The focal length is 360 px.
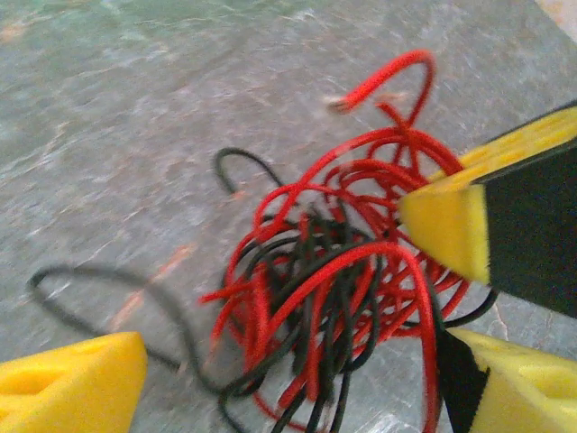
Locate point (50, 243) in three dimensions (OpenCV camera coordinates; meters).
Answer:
(-0.110, 0.012, 0.166)

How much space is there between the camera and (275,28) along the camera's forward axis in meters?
0.28

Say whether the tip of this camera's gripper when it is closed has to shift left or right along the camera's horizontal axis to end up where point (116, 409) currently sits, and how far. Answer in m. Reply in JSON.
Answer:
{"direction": "left", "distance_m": 0.040}

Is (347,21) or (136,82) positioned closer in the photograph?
(136,82)

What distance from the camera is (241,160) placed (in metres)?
0.22

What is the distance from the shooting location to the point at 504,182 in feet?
0.33

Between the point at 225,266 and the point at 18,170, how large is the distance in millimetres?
114

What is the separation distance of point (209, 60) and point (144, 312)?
0.17m

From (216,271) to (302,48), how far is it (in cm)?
19.2

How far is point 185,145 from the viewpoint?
0.688 feet

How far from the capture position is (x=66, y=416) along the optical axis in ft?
0.21

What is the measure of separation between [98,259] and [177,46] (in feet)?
0.51

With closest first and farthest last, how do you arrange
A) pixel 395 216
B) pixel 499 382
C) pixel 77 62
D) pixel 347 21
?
1. pixel 499 382
2. pixel 395 216
3. pixel 77 62
4. pixel 347 21

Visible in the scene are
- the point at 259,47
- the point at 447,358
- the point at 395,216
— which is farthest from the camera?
the point at 259,47

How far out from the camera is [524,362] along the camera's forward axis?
0.07 m

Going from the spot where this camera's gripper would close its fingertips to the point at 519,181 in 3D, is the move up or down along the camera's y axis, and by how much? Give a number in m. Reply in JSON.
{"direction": "up", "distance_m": 0.045}

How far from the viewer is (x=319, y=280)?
4.34 inches

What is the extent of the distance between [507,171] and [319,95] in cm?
18.3

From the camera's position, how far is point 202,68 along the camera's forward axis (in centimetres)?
23.8

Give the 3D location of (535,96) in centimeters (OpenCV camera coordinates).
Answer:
(25.2, -12.2, 35.3)

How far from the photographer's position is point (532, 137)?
0.11 m

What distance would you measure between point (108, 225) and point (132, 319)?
0.160 ft

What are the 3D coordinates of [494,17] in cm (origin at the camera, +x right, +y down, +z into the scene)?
(23.8, -22.6, 39.7)

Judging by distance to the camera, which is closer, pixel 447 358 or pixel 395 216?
pixel 447 358

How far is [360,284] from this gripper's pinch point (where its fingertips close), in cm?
4.2

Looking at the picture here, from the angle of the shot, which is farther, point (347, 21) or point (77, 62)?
point (347, 21)

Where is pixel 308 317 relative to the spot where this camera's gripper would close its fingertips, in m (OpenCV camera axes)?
(0.007, -0.003, 0.020)
